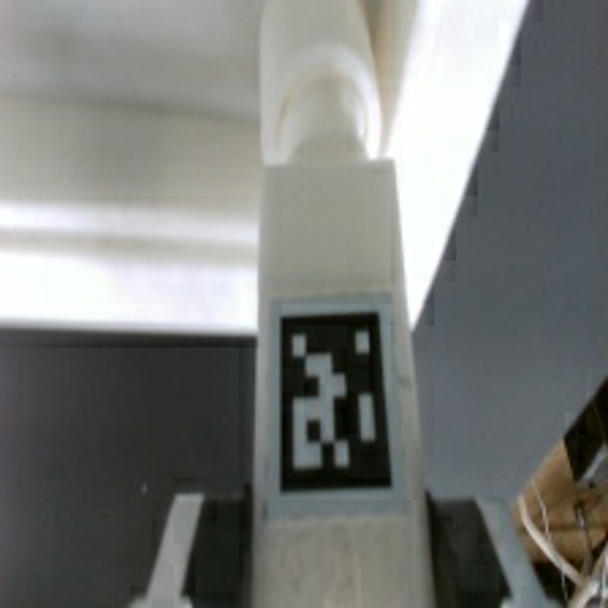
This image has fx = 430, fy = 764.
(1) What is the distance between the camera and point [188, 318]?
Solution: 14.9 centimeters.
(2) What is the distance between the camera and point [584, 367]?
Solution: 24.5 centimeters.
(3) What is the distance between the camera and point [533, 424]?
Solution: 27.2 centimeters.
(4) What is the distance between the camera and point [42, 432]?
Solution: 22.8 centimeters.
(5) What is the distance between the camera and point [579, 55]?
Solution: 14.8 centimeters.
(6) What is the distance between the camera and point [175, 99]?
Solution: 14.0 centimeters.
